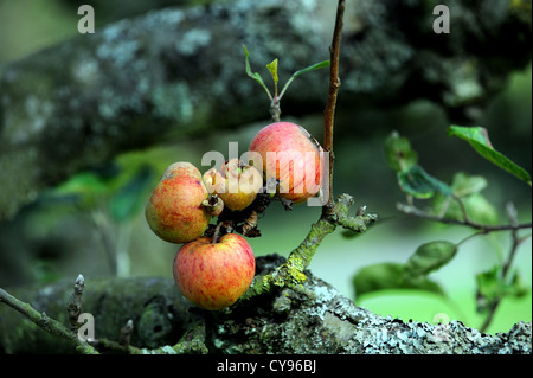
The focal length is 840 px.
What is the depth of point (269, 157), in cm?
63.0
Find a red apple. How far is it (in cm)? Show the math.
Pixel: (289, 160)
Opposite edges: (269, 125), (310, 196)
Size in the image = √((310 - 269)² + (196 - 125)²) = 82 px
Physical size ≈ 6.2 cm
Depth = focal length × physical size / size in the image = 840 × 6.2 / 82 = 63.5 cm
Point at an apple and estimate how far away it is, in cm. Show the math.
Pixel: (214, 270)
Opposite edges: (177, 283), (254, 257)
Size in the image = √((254 - 177)² + (283 - 257)²) = 81 px
Physical size ≈ 6.0 cm
Depth = focal length × physical size / size in the image = 840 × 6.0 / 81 = 62.2 cm
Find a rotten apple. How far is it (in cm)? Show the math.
Pixel: (235, 184)
Opposite edges: (204, 177), (259, 189)
Size in the image = √((259 - 204)² + (189 - 177)²) = 56 px
Physical size ≈ 4.3 cm
Depth = focal length × physical size / size in the image = 840 × 4.3 / 56 = 64.5 cm
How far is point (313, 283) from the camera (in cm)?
69.9
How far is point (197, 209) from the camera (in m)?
0.617
